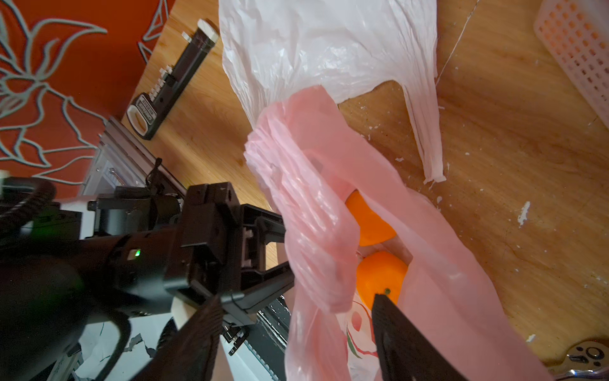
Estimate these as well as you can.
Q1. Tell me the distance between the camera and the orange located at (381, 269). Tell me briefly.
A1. I'd estimate 28.0 cm.

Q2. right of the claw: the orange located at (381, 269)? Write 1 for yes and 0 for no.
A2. 1

